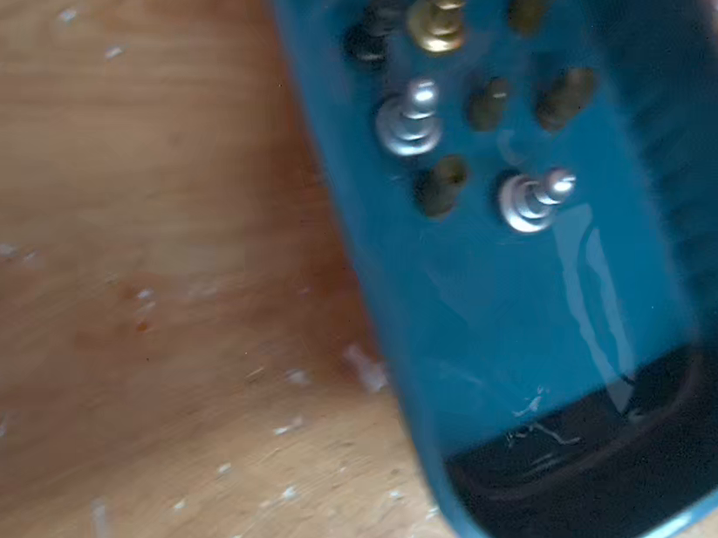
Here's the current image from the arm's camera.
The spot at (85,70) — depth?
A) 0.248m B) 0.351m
A) 0.248m

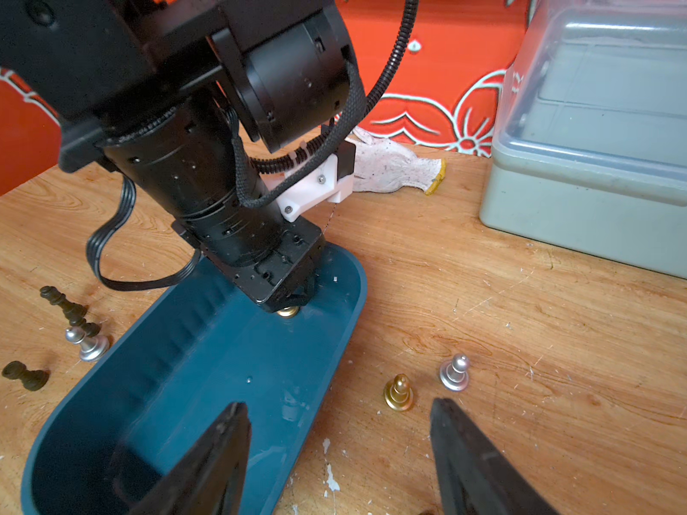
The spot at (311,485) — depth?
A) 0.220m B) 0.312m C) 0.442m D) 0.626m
A) 0.220m

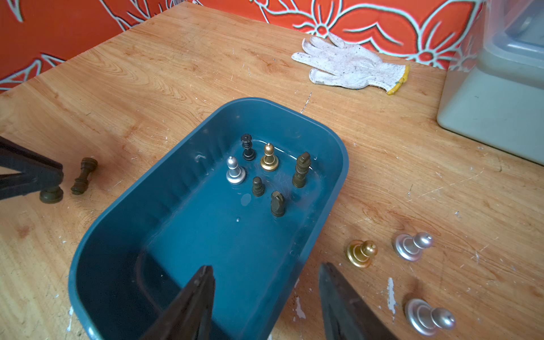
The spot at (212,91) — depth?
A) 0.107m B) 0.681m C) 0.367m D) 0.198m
C) 0.367m

